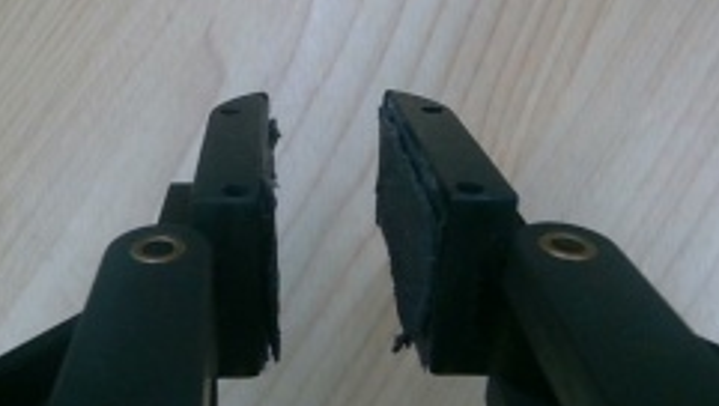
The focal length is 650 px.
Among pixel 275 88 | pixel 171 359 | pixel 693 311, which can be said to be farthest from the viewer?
pixel 275 88

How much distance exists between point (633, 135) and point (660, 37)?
0.03 m

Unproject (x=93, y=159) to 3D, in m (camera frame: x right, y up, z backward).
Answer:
(-0.068, 0.011, -0.158)

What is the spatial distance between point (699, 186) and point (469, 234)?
8.5 cm

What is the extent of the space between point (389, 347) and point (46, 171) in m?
0.10

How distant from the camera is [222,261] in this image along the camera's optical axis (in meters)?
0.08

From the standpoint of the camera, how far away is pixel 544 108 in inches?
5.96

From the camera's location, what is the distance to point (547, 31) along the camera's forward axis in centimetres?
15.6

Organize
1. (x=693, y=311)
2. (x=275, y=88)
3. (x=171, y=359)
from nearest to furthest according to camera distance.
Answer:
(x=171, y=359) < (x=693, y=311) < (x=275, y=88)

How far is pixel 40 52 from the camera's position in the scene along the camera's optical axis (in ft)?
0.55

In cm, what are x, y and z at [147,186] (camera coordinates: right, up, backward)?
(-5.2, 0.4, -15.5)

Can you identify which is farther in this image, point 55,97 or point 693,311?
point 55,97

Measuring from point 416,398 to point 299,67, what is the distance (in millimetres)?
81

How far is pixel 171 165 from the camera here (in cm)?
15.6

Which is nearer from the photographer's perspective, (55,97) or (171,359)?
(171,359)

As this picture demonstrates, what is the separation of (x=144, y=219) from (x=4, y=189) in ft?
0.14

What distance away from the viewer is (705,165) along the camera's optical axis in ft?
0.48

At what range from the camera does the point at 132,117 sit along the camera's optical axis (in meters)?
0.16

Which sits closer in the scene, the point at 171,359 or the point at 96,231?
the point at 171,359

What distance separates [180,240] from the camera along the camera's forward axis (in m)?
0.07

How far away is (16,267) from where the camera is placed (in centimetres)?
15.2

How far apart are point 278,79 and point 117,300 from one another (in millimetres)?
104

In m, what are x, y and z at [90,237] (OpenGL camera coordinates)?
(-0.066, -0.009, -0.153)
